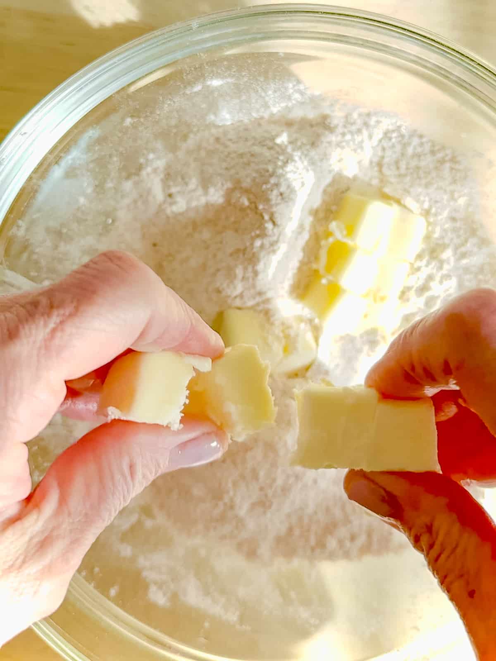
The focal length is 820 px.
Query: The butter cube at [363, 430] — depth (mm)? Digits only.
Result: 241
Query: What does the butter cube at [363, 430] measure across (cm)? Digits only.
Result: 2.4
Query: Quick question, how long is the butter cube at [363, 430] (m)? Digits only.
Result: 0.041
